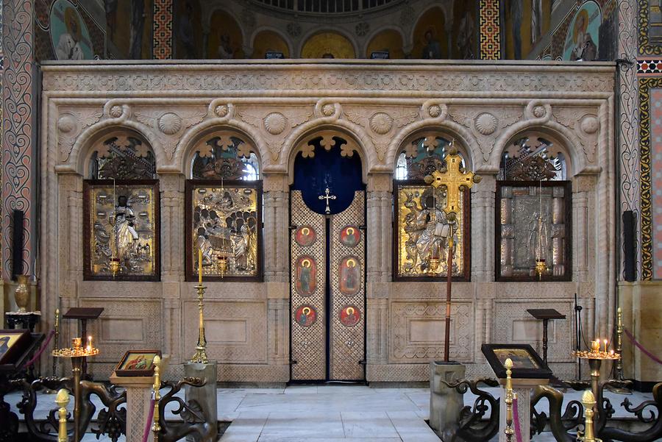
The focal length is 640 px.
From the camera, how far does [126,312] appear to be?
9156mm

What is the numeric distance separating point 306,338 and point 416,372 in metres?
1.66

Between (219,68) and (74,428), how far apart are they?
527 centimetres

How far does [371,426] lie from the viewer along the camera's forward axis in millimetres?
6863

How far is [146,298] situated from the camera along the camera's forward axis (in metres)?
9.13

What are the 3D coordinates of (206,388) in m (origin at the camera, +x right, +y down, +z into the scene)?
(-1.30, 1.75, 6.61)

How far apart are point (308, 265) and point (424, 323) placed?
6.14 feet

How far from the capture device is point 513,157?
938 centimetres

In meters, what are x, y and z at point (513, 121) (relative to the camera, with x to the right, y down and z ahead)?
(2.63, -1.44, 9.19)

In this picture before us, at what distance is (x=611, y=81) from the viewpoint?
9109 mm

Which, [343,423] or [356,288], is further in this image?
[356,288]

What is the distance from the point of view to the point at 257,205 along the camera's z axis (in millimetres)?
9320

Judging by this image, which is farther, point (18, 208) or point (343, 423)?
point (18, 208)

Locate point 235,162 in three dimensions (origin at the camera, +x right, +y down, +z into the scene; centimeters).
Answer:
(-142, -88, 945)

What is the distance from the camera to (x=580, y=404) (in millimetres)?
6551

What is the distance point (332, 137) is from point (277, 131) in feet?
2.80

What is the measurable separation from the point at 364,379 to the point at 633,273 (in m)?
4.07

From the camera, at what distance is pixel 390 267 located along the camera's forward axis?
30.0 ft

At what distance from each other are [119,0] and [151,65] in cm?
352

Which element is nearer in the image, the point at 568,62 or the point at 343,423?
the point at 343,423

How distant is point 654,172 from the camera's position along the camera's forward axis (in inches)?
348
